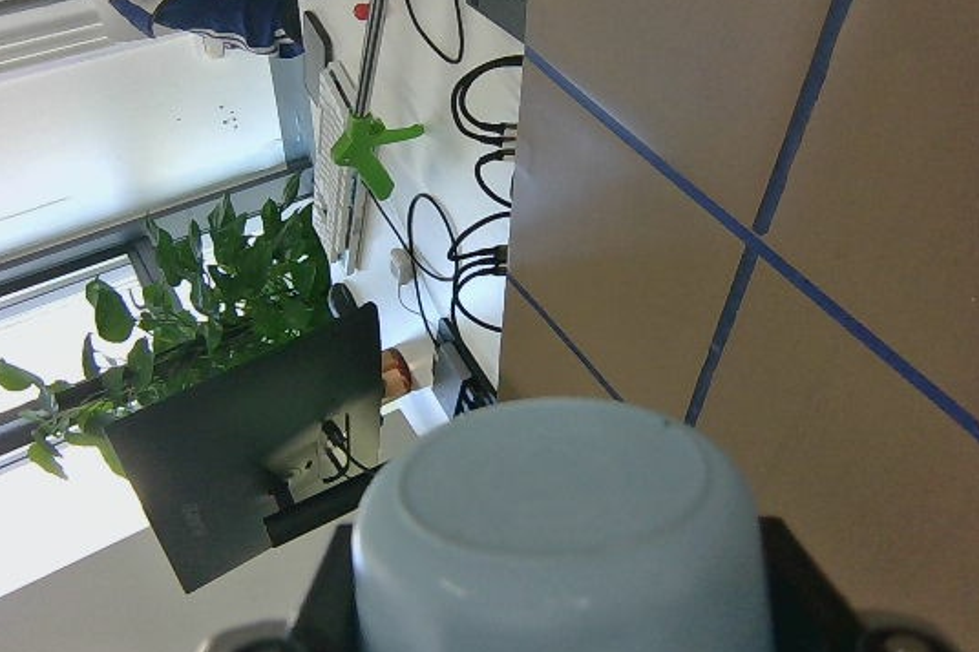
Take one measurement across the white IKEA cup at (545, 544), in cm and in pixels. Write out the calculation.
Real span ≈ 5.7 cm
Edges: (353, 544), (758, 544)
Apparent span = 758 − 353 = 405 px
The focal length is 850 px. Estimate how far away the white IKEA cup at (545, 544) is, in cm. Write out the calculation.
Depth = focal length × real span ÷ apparent span = 850 × 5.7 ÷ 405 = 12.0 cm
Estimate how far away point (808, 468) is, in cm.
52.8
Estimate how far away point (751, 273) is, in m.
0.508
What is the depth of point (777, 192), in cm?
46.6
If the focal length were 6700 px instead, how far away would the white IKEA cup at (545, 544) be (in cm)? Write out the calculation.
Depth = focal length × real span ÷ apparent span = 6700 × 5.7 ÷ 405 = 94.3 cm
